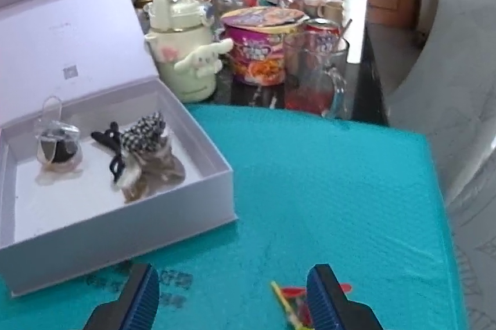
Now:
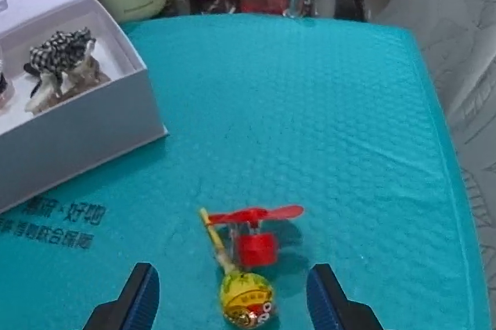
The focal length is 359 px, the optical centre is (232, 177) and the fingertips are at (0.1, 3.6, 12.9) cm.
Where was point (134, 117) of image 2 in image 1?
[213, 205]
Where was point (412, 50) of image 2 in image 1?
[425, 155]
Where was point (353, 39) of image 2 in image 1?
[379, 144]
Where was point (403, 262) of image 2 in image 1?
[412, 322]
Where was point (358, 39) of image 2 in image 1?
[383, 144]
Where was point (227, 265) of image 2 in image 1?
[297, 323]
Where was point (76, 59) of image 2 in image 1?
[158, 145]
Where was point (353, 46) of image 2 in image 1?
[379, 150]
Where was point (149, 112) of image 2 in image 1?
[225, 202]
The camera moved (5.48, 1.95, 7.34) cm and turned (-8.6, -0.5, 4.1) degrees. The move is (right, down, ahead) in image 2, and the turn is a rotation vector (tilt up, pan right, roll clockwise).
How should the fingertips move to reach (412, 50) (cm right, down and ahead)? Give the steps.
Match in image 1: (425, 155)
Lens distortion: too large to triangulate
Depth ≈ 27.6 cm
Right of the camera ≈ 16.0 cm
Down from the camera ≈ -11.3 cm
Offset = (right, down, depth) - fingertips = (16.0, -11.3, 27.6) - (0.1, 3.6, 12.9) = (15.9, -14.9, 14.7) cm
Is that point where the fingertips would close? no
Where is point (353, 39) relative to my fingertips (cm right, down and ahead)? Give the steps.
Match in image 1: (379, 144)
Lens distortion: too large to triangulate
Depth ≈ 29.6 cm
Right of the camera ≈ 11.1 cm
Down from the camera ≈ -12.5 cm
Offset = (right, down, depth) - fingertips = (11.1, -12.5, 29.6) - (0.1, 3.6, 12.9) = (11.0, -16.1, 16.7) cm
Is that point where the fingertips would close? no
